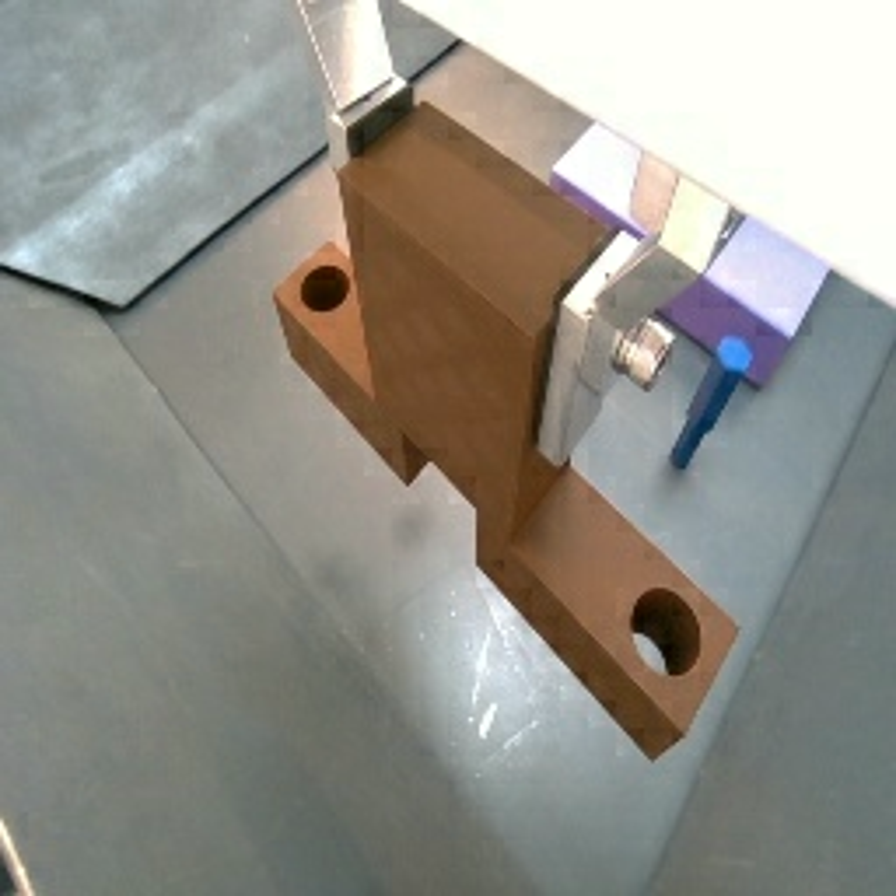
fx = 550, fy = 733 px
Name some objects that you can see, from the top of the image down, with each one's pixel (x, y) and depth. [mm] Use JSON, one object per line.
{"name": "dark gray mat", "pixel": [134, 131], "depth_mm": 507}
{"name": "purple block", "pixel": [761, 285], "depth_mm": 442}
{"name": "blue bolt", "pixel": [733, 358], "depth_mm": 354}
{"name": "dark gray mat", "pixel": [180, 712], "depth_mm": 242}
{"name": "dark gray mat", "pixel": [796, 792], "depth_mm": 300}

